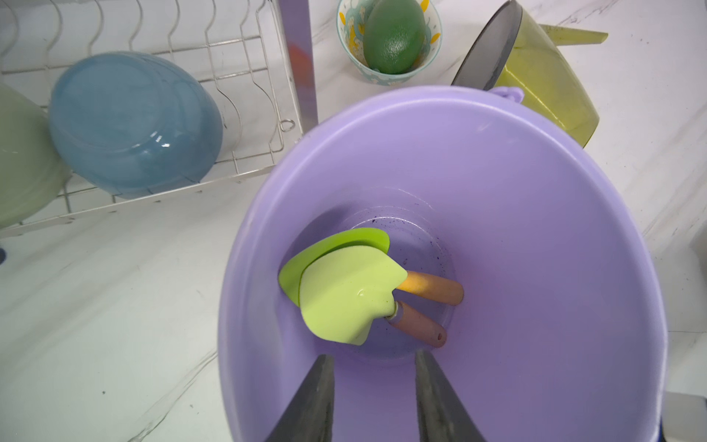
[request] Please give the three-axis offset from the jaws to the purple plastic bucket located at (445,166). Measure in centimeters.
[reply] 5.6 centimeters right, then 4.2 centimeters up, then 10.9 centimeters forward
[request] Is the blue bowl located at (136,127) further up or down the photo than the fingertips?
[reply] up
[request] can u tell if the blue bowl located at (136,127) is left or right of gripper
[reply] left
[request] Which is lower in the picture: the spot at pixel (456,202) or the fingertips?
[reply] the fingertips
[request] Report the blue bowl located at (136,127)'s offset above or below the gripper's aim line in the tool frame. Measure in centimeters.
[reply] 6.4 centimeters up
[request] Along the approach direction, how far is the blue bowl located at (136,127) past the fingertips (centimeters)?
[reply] about 12.3 centimeters
